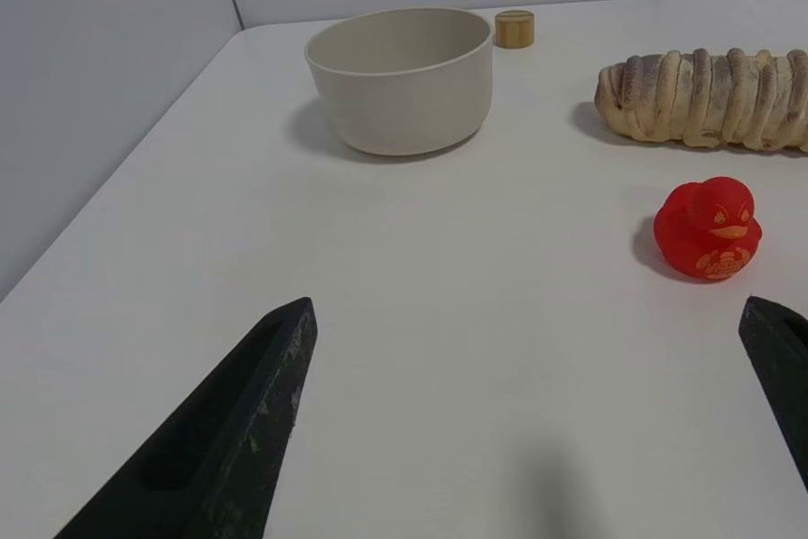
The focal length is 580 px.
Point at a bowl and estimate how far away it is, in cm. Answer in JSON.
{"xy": [423, 106], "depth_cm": 32.4}
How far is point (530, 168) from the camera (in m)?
0.338
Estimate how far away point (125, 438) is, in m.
0.224
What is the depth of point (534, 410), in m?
0.220
